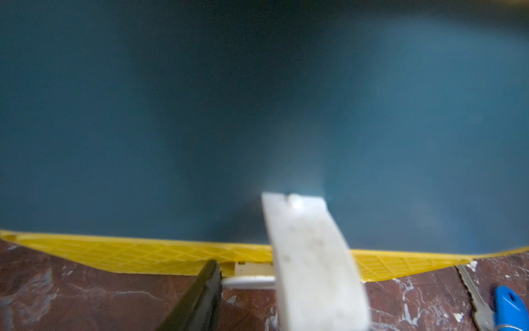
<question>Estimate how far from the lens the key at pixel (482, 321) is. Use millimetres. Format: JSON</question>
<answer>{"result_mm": 133}</answer>
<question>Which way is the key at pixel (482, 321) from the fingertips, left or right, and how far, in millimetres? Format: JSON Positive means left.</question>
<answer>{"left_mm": -158}</answer>
